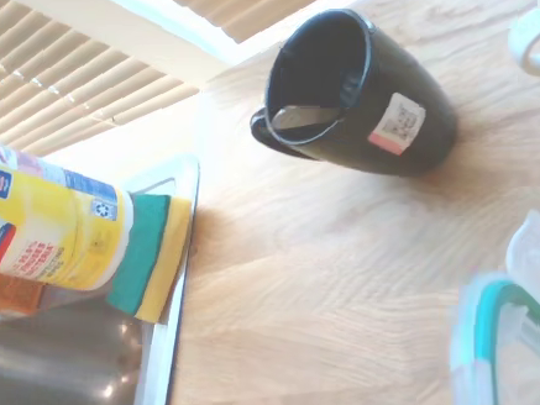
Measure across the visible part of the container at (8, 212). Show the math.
True size ≈ 10.0 cm
Edge pixels: (1, 272), (33, 156)
Apparent size = √((33 - 1)² + (272 - 156)²) = 120 px
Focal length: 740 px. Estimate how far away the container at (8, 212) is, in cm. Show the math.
Distance = focal length × true size / apparent size = 740 × 10.0 / 120 = 61.7 cm
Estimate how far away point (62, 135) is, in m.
0.95
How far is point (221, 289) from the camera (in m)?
0.57
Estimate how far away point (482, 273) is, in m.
0.41
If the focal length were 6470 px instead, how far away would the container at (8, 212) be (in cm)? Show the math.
Distance = focal length × true size / apparent size = 6470 × 10.0 / 120 = 539.2 cm
